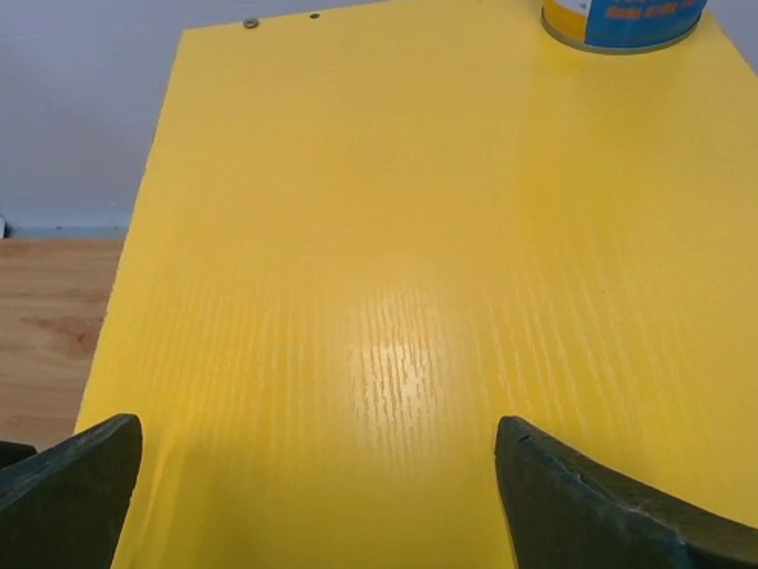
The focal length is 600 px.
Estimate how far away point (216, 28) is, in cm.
29.8
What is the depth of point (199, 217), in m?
0.217
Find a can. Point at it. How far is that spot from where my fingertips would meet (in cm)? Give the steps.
Where the fingertips would meet: pixel (315, 431), depth ≈ 14.9 cm
Can: pixel (600, 19), depth ≈ 23.3 cm
Forward = object depth - fingertip depth = 23.3 - 14.9 = 8.4 cm
Right of the fingertips ≈ 10.8 cm
Down from the fingertips ≈ -15.1 cm
Total distance = sqrt(forward^2 + right^2 + down^2) = sqrt(8.4^2 + 10.8^2 + (-15.1)^2) = 20.4 cm
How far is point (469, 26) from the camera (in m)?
0.268
